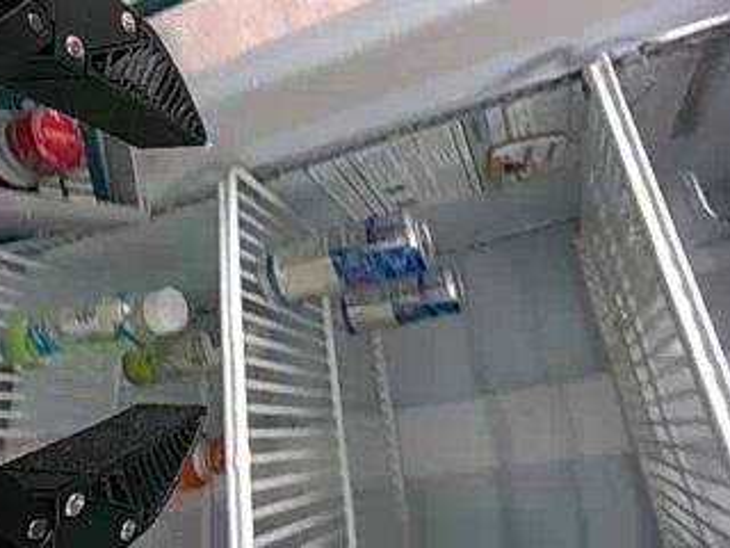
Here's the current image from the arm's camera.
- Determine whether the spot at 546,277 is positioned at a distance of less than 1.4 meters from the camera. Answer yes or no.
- yes
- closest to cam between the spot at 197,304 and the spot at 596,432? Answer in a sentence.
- The spot at 596,432 sits closer.
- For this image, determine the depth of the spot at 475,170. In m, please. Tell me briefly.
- 0.473 meters.
